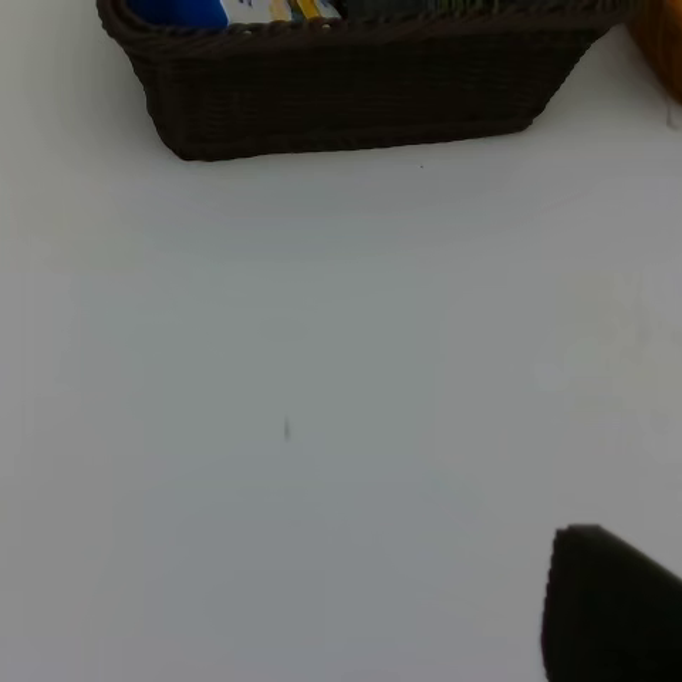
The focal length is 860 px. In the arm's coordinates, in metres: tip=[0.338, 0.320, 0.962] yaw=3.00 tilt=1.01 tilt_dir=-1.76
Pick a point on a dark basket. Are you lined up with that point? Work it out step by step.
Dark basket: pixel (348, 93)
Going straight down, the gripper lands: below the image
Gap right in the image ≈ 0.073 m
Gap up in the image ≈ 0.345 m
Image right, in the arm's axes = (cos(yaw), sin(yaw)) = (cos(3.00), sin(3.00)) = (-0.990, 0.141)
Image up, in the arm's axes = (-sin(yaw), cos(yaw)) = (-0.141, -0.990)
Move = gap right × image right + gap up × image up = 0.073 × (-0.990, 0.141) + 0.345 × (-0.141, -0.990) = (-0.121, -0.331) m
Goal = tip + move = (0.338, 0.320) + (-0.121, -0.331) = (0.217, -0.011) m
Length of the move = √((-0.121)² + (-0.331)²) = 0.352 m
Lined up (within 0.02 m)? 0.352 ≥ 0.02, so no
